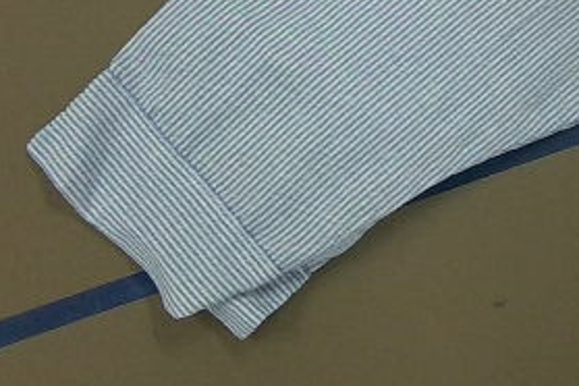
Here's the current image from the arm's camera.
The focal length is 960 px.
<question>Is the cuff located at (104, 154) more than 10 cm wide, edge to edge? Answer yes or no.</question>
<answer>no</answer>
